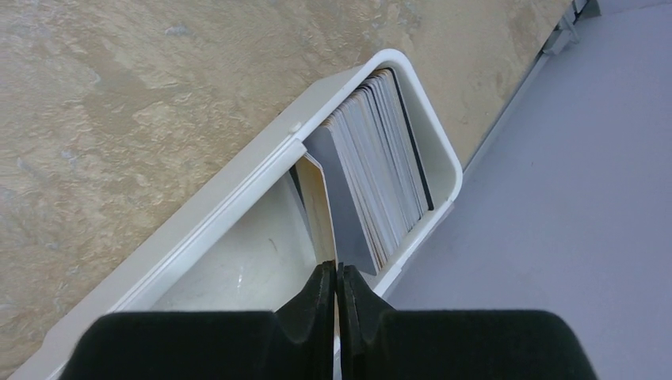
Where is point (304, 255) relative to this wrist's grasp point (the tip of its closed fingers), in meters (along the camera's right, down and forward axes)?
(-0.022, 0.004, 0.077)

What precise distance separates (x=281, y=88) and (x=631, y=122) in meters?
0.301

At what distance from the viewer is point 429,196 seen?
19.7 cm

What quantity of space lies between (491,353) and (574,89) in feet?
1.357

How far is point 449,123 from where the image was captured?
282 mm

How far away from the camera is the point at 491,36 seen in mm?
291

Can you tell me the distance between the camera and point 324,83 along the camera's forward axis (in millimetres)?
183

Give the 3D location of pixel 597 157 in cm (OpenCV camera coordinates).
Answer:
(21.9, -3.1, 29.3)

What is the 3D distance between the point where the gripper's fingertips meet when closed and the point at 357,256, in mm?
40

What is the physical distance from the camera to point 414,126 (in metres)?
0.186

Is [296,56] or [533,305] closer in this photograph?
[296,56]

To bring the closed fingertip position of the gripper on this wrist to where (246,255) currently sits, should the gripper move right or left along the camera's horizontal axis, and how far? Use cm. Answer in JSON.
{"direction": "left", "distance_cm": 5.4}

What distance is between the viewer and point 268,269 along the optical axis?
0.691 ft

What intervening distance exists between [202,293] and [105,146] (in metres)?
0.090

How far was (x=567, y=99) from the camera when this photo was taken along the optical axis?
35.2 cm

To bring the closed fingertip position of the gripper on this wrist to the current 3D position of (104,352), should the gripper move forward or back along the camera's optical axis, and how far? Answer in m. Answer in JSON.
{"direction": "back", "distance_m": 0.114}

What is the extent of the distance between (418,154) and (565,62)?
316 millimetres

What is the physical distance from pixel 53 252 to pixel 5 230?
19 millimetres

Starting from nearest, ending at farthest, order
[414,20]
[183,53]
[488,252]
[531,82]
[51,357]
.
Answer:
1. [51,357]
2. [183,53]
3. [414,20]
4. [488,252]
5. [531,82]

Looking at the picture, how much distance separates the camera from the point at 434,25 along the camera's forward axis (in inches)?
9.97

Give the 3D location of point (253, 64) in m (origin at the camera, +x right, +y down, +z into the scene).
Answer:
(-0.048, -0.070, 0.186)

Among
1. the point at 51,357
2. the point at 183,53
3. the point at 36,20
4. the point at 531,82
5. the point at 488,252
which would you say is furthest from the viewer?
the point at 531,82

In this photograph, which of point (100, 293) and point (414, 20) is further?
point (414, 20)

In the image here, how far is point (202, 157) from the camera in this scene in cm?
18.1

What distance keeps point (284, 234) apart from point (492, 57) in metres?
0.235

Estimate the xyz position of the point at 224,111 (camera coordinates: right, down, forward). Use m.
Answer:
(-0.063, -0.044, 0.183)
